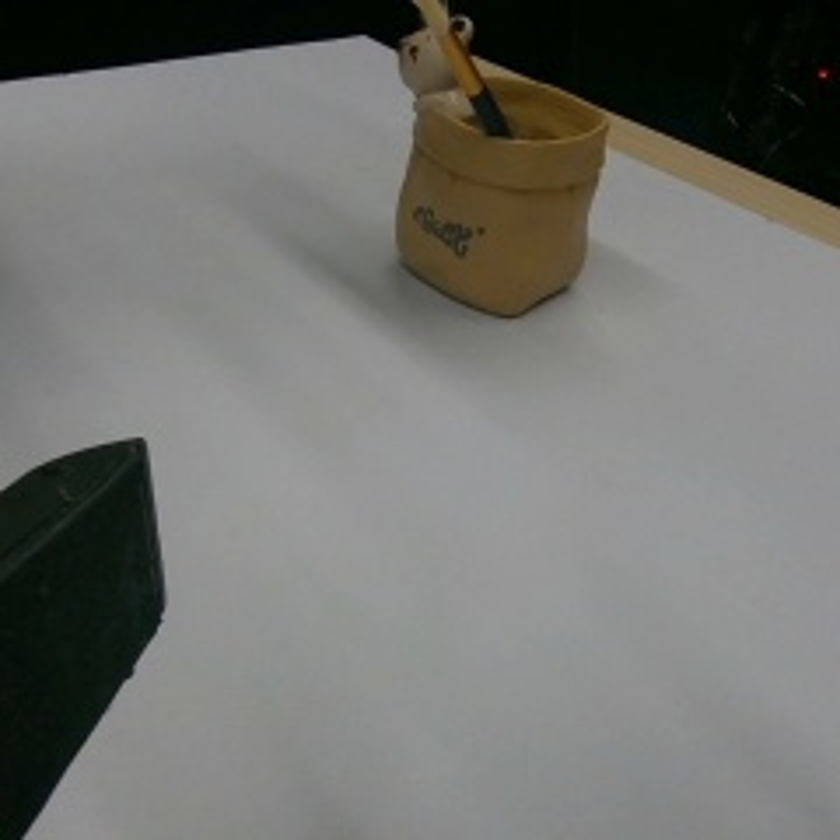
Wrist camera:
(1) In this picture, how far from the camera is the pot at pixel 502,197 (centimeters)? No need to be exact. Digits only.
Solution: 29
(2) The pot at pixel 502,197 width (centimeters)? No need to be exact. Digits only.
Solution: 8
